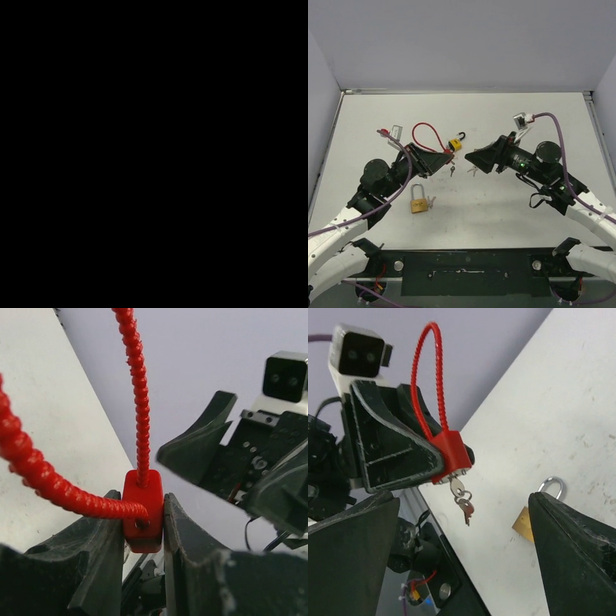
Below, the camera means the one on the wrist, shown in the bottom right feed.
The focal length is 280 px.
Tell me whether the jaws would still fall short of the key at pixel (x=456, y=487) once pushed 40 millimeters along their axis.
yep
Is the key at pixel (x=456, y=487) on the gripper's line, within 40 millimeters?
nope
